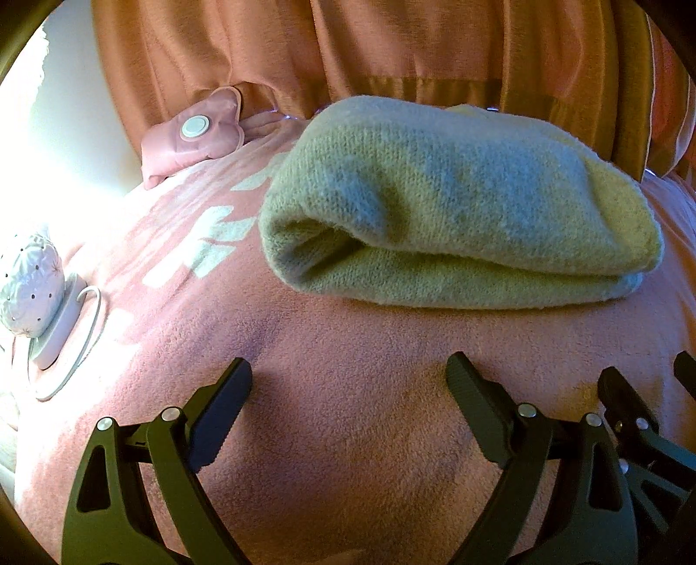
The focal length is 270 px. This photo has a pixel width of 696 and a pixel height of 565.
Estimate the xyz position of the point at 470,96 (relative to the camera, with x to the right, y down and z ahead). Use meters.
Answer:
(0.210, -0.323, 0.344)

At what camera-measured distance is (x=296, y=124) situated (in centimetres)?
41.2

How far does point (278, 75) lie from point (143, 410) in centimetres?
46.0

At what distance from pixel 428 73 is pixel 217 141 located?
1.206ft

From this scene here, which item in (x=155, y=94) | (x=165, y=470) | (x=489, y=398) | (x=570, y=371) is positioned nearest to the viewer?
(x=165, y=470)

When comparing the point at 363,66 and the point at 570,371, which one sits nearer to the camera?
the point at 570,371

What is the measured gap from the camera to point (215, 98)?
347 mm

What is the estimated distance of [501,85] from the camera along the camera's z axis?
11.84 inches

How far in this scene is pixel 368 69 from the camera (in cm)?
33.1

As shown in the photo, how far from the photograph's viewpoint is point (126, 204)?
35.3cm

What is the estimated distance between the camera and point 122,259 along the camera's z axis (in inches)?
9.62

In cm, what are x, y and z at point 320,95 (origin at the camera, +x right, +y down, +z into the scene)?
(-4.8, -32.2, 37.7)

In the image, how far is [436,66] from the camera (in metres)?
0.31

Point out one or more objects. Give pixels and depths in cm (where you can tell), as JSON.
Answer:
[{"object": "pale green knitted garment", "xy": [457, 204]}, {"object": "pink blanket", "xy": [348, 412]}, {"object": "cord", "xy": [97, 310]}, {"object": "round white cap", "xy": [195, 130], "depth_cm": 35.0}, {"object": "orange curtain", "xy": [348, 44]}]

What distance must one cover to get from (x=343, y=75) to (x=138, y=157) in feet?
1.36

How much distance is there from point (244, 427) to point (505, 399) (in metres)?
0.12

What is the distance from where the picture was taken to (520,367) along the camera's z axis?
0.380 feet

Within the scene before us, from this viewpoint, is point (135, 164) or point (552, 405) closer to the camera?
point (552, 405)
